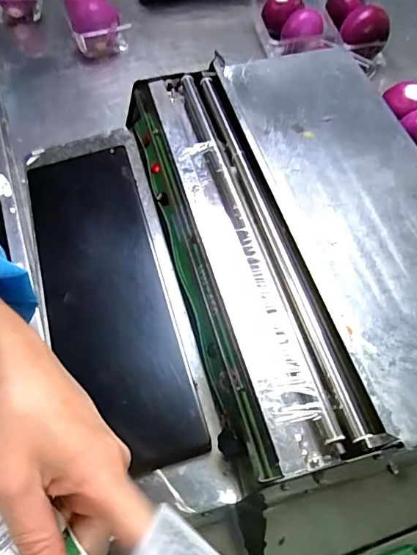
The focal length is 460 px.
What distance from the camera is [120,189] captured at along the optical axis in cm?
54.8

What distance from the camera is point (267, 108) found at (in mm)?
563

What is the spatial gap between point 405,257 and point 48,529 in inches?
14.81

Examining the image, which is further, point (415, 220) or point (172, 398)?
point (415, 220)

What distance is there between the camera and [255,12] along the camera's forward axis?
0.95m

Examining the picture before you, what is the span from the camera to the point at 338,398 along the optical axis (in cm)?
36.4

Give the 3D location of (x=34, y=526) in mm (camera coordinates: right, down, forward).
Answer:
(-79, 113, 197)

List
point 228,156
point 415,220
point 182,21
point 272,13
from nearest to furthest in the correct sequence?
point 415,220 < point 228,156 < point 272,13 < point 182,21

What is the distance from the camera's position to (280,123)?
55.4 centimetres

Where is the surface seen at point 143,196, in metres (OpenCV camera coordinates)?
(-0.077, -0.093, 0.551)

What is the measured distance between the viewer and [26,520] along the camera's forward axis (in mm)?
196

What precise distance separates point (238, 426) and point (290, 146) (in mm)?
309

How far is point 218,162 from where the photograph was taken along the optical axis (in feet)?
1.64

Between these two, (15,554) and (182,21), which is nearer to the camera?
(15,554)

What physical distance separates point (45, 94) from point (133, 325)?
56.8 cm

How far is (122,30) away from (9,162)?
0.37 m

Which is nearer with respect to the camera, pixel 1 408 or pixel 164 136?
pixel 1 408

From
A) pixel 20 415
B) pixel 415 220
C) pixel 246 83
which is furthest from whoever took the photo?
pixel 246 83

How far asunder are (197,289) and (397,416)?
21.6 cm

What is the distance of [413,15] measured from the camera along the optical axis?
1002 millimetres

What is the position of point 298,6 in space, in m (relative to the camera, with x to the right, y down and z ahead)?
(0.161, -0.482, 0.883)

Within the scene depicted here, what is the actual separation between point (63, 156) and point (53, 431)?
1.551 feet

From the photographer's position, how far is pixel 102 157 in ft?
1.91
